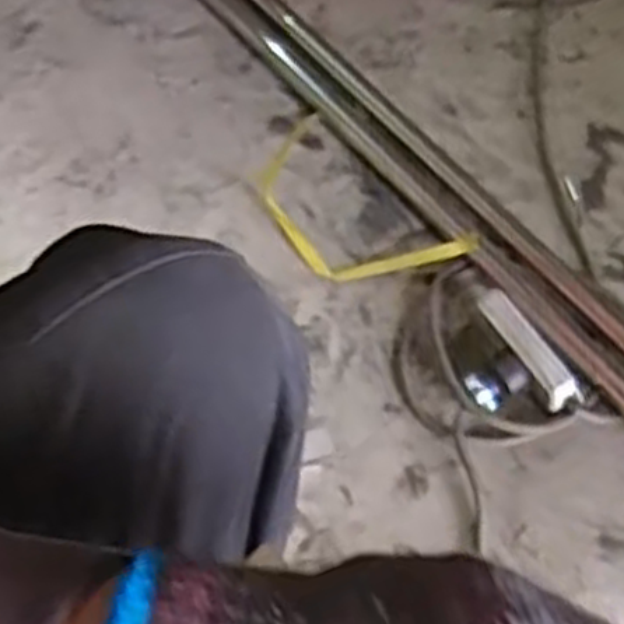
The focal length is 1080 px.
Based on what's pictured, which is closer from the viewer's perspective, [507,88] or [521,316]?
[521,316]

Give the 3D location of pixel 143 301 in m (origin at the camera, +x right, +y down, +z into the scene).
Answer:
(-0.060, -0.004, 0.386)

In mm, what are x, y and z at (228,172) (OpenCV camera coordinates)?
(-76, -128, 1001)

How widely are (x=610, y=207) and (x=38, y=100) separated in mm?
544

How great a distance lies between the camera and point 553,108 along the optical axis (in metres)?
1.028

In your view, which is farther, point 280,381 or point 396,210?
point 396,210

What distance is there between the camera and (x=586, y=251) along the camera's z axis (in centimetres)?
94.7

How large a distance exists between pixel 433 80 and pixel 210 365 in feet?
2.339

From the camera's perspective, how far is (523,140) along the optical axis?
3.318ft

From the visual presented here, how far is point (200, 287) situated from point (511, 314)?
1.684 feet

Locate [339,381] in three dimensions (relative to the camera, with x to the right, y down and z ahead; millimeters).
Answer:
(23, 57, 894)

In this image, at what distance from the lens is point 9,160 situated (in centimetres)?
101.4

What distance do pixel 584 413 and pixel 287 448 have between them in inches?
20.08

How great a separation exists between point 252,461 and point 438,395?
49.9 centimetres

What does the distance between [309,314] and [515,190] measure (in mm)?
227

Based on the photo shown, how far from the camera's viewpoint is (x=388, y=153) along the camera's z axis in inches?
39.57

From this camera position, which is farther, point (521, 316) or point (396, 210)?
point (396, 210)

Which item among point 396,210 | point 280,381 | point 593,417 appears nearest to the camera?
point 280,381

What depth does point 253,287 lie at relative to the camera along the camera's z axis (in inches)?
15.95

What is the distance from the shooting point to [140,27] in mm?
1086

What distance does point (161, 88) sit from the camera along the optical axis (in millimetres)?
1051

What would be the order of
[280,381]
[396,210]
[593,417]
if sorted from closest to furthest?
1. [280,381]
2. [593,417]
3. [396,210]

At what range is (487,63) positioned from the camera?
1053 millimetres
